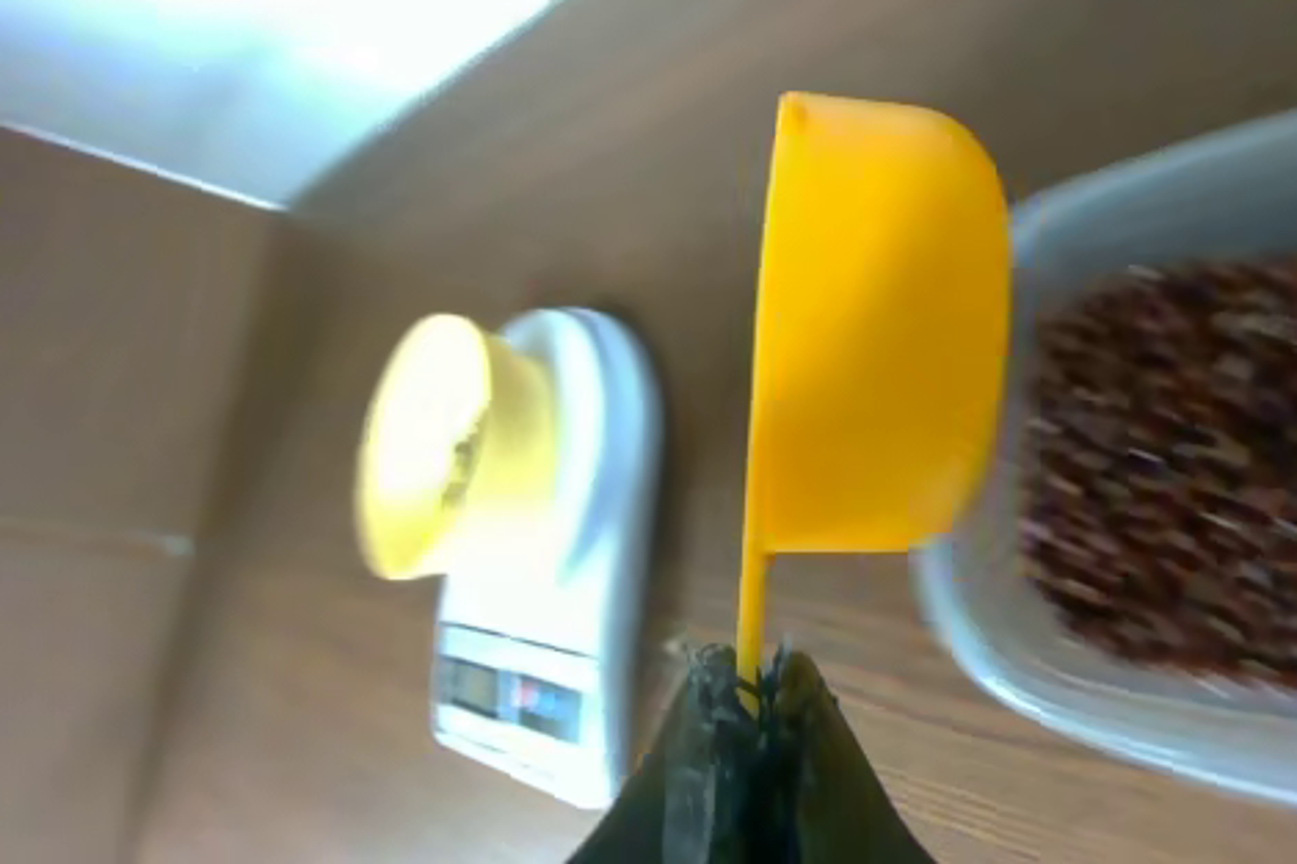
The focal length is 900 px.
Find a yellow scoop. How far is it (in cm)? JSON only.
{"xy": [881, 282], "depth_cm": 10.1}
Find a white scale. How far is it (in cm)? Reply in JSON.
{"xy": [539, 611], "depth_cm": 41.2}
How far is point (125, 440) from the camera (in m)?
0.99
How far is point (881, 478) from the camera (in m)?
0.10
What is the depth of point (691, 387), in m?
0.41
